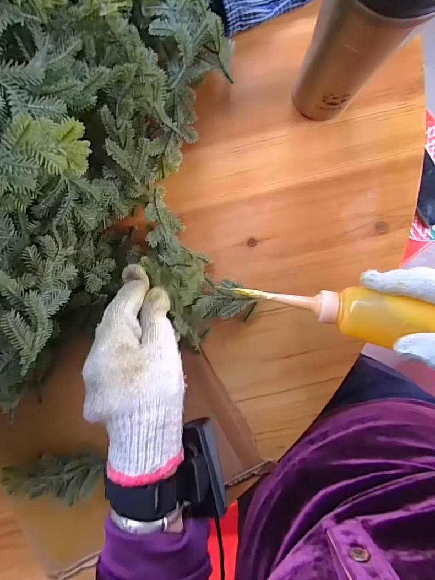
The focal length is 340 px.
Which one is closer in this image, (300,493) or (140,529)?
(140,529)

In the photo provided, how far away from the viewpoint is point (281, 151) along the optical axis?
1.218 ft

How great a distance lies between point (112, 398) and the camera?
258 mm

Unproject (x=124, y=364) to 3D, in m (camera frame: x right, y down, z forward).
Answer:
(-0.070, 0.053, 0.260)

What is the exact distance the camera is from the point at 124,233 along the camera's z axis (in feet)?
1.16

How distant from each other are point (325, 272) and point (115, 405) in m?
0.26

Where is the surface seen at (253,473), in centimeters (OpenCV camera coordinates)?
(3.9, 19.7, 40.1)

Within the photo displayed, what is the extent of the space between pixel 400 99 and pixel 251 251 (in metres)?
0.24

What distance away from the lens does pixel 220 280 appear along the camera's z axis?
0.39 metres

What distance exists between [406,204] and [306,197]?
0.11 meters

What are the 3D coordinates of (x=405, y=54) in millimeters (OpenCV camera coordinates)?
(208, -262, 348)

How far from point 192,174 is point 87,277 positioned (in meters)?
0.16

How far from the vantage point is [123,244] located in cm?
35.6

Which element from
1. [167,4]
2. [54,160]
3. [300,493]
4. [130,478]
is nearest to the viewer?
[54,160]

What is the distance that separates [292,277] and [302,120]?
182 mm

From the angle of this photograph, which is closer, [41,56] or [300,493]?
[41,56]

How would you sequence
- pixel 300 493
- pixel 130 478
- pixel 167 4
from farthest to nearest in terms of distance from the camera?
pixel 300 493 > pixel 167 4 > pixel 130 478

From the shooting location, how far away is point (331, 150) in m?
0.37

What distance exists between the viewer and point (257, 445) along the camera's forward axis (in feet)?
1.32

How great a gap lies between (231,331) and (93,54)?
0.991ft

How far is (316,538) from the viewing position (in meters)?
0.28

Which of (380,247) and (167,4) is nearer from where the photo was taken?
(167,4)

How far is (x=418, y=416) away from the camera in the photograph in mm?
387
